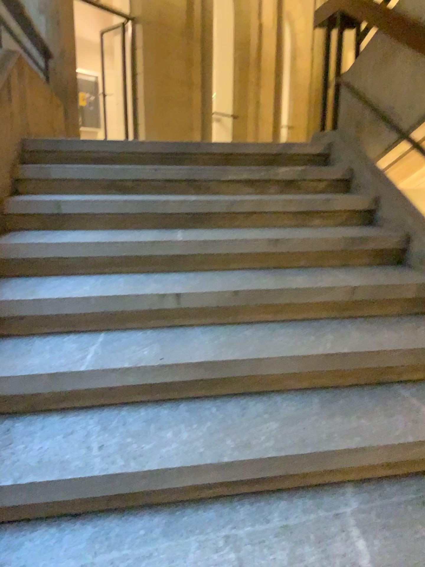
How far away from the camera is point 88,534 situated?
1.22m

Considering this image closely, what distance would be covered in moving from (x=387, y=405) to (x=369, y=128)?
2.01 m

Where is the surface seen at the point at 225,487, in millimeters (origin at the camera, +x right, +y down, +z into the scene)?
(41, 607, 1361)

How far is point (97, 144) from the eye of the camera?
2.79 meters

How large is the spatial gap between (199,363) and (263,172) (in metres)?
1.54

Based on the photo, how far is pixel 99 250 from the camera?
2080 mm

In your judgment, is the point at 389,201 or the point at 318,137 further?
the point at 318,137

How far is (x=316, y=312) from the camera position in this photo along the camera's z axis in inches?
77.4

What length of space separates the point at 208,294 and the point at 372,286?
2.29ft

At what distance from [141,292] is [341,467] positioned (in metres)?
0.95

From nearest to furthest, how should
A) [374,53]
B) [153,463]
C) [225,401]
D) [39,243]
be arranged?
[153,463] < [225,401] < [39,243] < [374,53]

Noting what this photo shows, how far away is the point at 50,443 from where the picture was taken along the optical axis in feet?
4.37

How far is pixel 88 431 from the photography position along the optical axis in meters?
1.39

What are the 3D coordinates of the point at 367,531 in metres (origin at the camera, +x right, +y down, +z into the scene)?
(0.40, 0.66, 1.22)

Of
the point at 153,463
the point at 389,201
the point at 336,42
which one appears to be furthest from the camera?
the point at 336,42

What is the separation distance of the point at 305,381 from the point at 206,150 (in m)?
1.71

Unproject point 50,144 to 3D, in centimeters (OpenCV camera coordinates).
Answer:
(-94, -78, 274)

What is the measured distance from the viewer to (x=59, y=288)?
1.83 m

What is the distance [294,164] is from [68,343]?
6.12 feet

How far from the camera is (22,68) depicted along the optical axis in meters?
2.59

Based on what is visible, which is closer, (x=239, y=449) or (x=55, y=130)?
(x=239, y=449)

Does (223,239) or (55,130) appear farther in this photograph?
(55,130)

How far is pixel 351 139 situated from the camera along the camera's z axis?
3008mm
